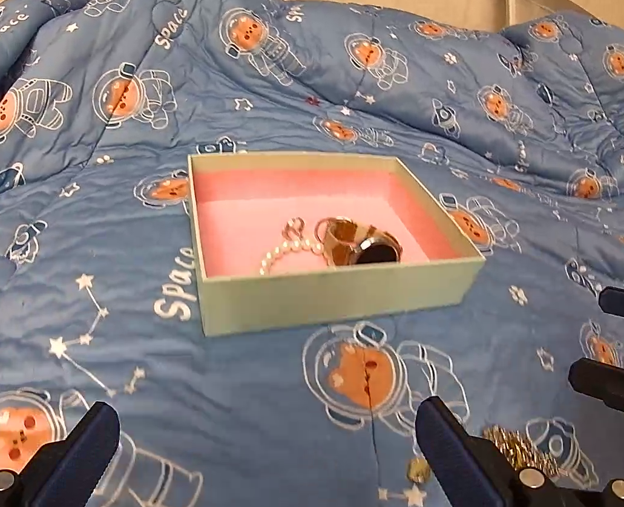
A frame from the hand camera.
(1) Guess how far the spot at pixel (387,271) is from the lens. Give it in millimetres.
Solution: 224 millimetres, roughly.
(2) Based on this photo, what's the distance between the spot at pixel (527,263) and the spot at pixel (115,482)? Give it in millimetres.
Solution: Best guess: 391 millimetres.
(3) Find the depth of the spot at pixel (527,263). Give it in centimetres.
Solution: Its depth is about 34.1 centimetres.
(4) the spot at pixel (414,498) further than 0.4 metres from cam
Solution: No
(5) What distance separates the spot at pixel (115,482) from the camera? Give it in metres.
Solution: It's 0.126 metres away.
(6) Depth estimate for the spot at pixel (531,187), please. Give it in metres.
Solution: Maybe 0.528 metres.
